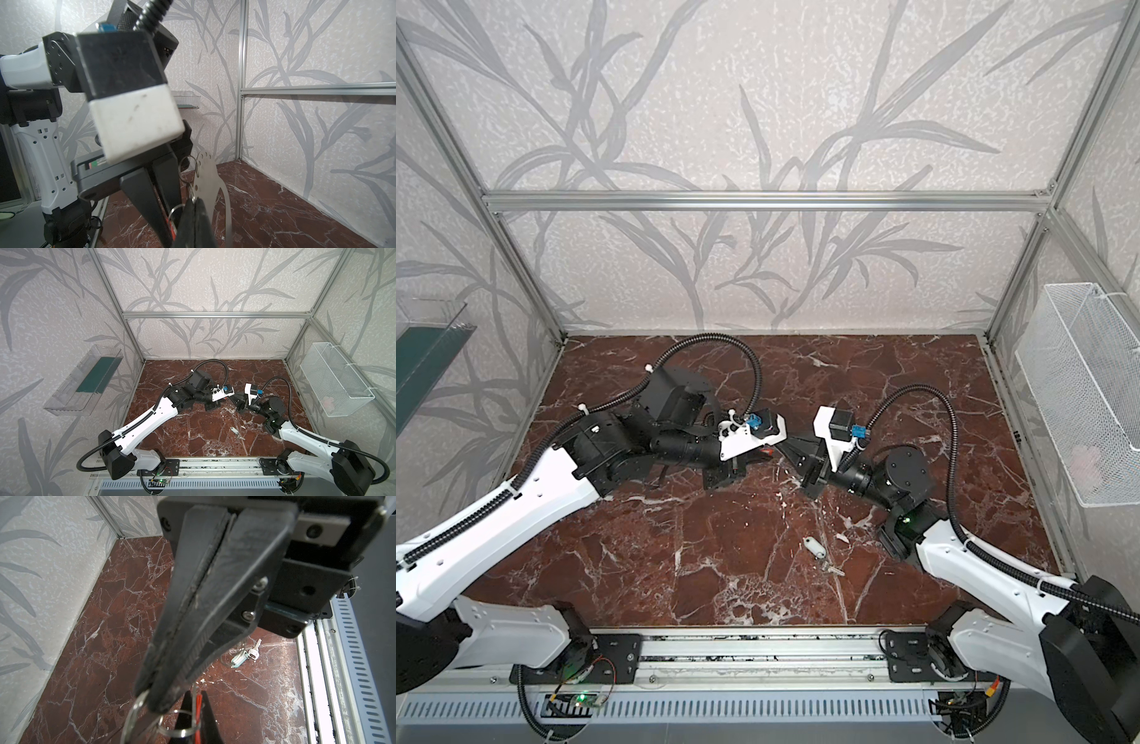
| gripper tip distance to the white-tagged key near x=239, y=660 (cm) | 27.9 |
